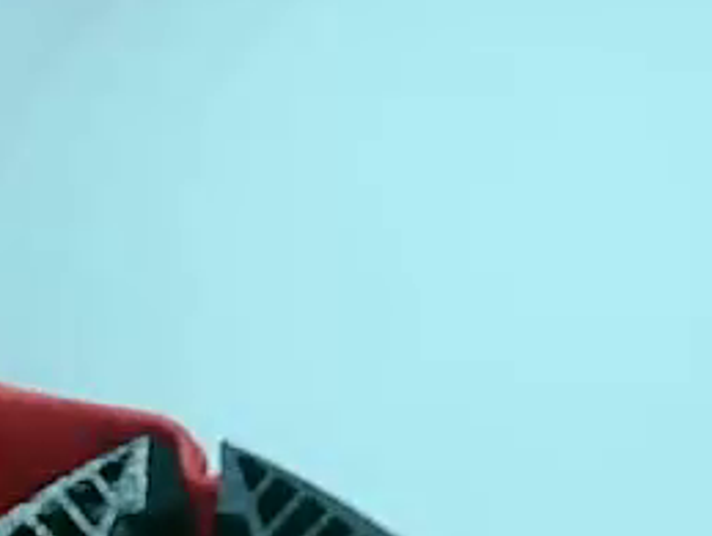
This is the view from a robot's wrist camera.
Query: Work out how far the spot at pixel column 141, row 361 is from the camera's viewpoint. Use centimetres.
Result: 81 cm
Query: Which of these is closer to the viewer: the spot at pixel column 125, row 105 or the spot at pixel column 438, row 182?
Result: the spot at pixel column 438, row 182
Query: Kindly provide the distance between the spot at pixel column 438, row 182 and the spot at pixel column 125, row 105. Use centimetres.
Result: 29 cm
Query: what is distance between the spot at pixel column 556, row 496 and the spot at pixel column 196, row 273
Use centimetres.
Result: 30 cm
